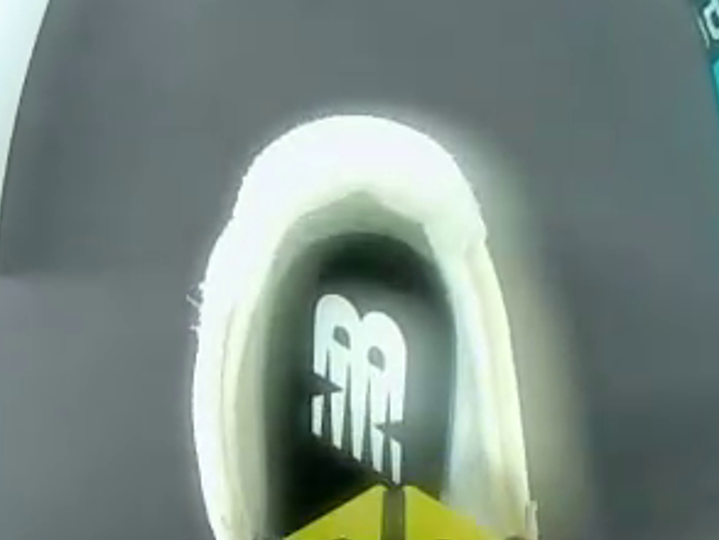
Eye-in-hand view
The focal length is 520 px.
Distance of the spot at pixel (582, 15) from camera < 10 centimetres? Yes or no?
No

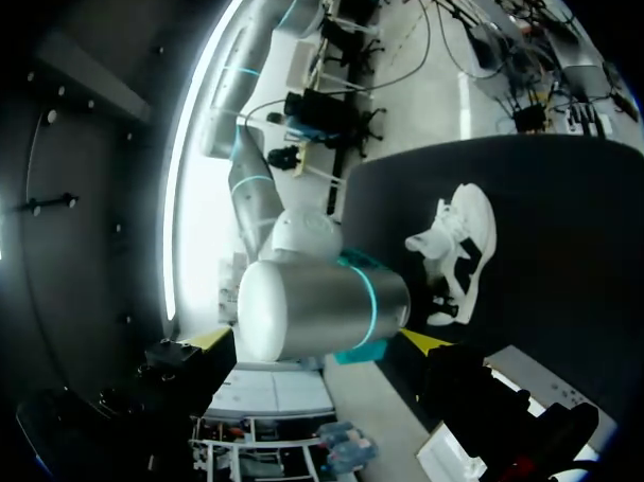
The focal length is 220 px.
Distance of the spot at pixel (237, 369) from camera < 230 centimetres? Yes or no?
No

